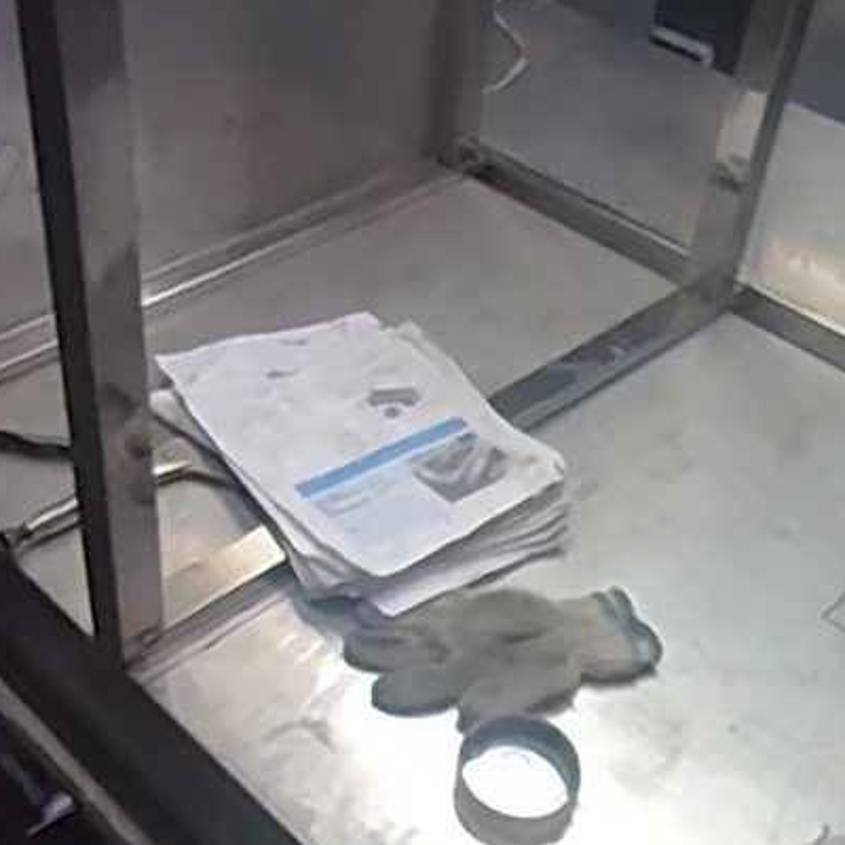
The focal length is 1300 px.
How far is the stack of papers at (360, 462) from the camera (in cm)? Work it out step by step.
Edges: (211, 457), (561, 459)
True size ≈ 29.3 cm
Size in the image = sqrt((561 - 211)^2 + (459 - 457)^2) = 350 px
Distance from the camera = focal length * true size / size in the image = 1300 * 29.3 / 350 = 108.8 cm
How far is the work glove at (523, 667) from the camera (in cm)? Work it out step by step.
Edges: (371, 697), (658, 637)
True size ≈ 20.6 cm
Size in the image = sqrt((658 - 371)^2 + (697 - 637)^2) = 293 px
Distance from the camera = focal length * true size / size in the image = 1300 * 20.6 / 293 = 91.4 cm
